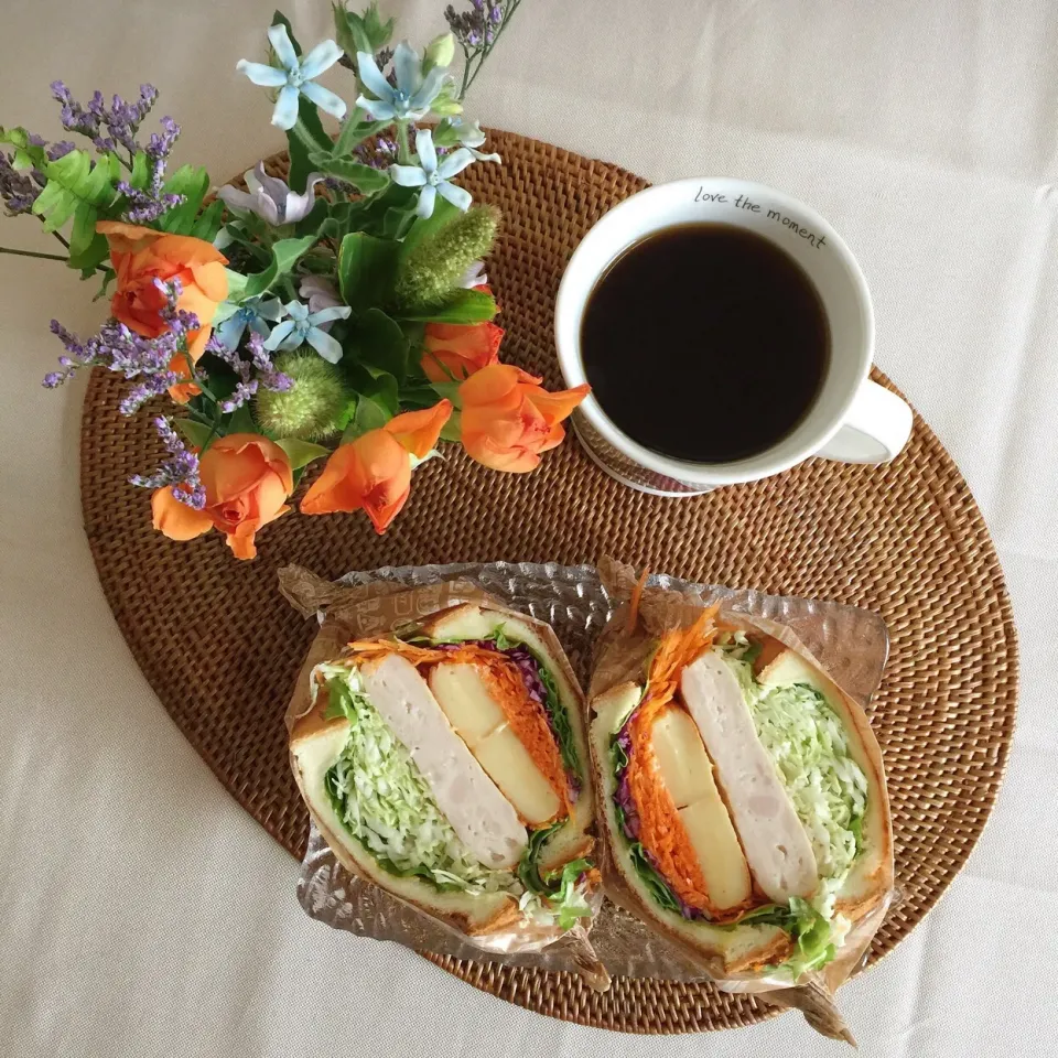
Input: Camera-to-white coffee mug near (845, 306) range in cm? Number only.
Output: 44.3
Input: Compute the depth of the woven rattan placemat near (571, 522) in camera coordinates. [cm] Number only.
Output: 50.7
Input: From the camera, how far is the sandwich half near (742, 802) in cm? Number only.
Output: 47.2
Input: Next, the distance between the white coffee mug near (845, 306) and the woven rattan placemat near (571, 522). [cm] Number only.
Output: 12.2
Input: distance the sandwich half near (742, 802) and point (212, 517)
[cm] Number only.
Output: 19.7
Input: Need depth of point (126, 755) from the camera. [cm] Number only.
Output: 52.3
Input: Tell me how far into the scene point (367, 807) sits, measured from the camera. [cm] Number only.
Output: 46.9
